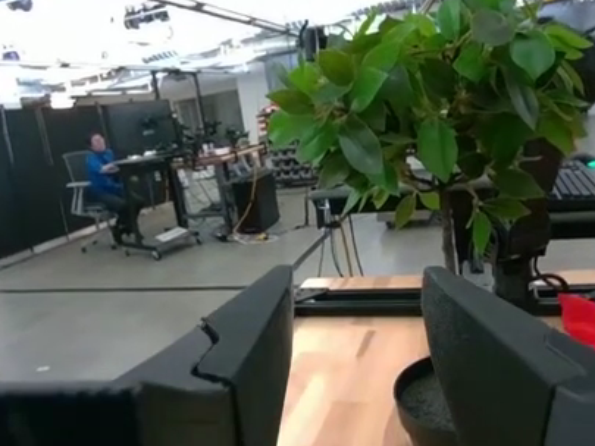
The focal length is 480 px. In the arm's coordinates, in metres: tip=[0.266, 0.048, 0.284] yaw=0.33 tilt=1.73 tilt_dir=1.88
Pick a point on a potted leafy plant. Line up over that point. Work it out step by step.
Potted leafy plant: pixel (447, 90)
Going straight down, the gripper lands: below the picture
Offset right in the picture: about 0.082 m
Offset up in the picture: about 0.215 m
Picture right, in the arm's axes = (cos(yaw), sin(yaw)) = (cos(0.33), sin(0.33)) = (0.946, 0.324)
Picture up, in the arm's axes = (-sin(yaw), cos(yaw)) = (-0.324, 0.946)
Move = offset right * picture right + offset up * picture up = 0.082 * (0.946, 0.324) + 0.215 * (-0.324, 0.946) = (0.008, 0.230) m
New position = tip + move = (0.266, 0.048) + (0.008, 0.230) = (0.274, 0.278) m
Distance to move = sqrt(0.008^2 + 0.230^2) = 0.230 m
Lined up before moving (within 0.02 m)? 0.230 >= 0.02, so no
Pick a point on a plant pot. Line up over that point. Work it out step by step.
Plant pot: pixel (420, 401)
Going straight down, the gripper lands: below the picture
Offset right in the picture: about 0.053 m
Offset up in the picture: about 0.320 m
Picture right, in the arm's axes = (cos(yaw), sin(yaw)) = (cos(0.33), sin(0.33)) = (0.946, 0.324)
Picture up, in the arm's axes = (-sin(yaw), cos(yaw)) = (-0.324, 0.946)
Move = offset right * picture right + offset up * picture up = 0.053 * (0.946, 0.324) + 0.320 * (-0.324, 0.946) = (-0.054, 0.320) m
New position = tip + move = (0.266, 0.048) + (-0.054, 0.320) = (0.212, 0.368) m
Distance to move = sqrt((-0.054)^2 + 0.320^2) = 0.325 m
Lined up before moving (within 0.02 m)? 0.325 >= 0.02, so no
